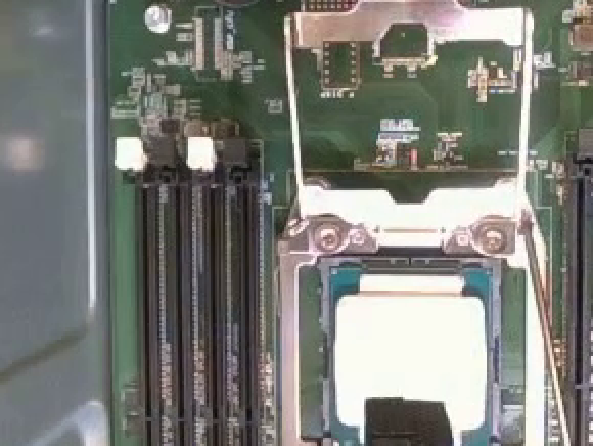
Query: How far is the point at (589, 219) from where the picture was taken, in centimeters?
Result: Approximately 21.9 centimeters.
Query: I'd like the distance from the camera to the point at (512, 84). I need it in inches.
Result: About 8.8 inches from the camera.
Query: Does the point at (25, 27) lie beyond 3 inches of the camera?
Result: Yes
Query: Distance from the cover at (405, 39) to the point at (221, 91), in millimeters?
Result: Roughly 55 millimeters.
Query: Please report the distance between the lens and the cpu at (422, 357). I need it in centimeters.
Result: About 22.6 centimeters.
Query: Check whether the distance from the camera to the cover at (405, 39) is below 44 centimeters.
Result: Yes
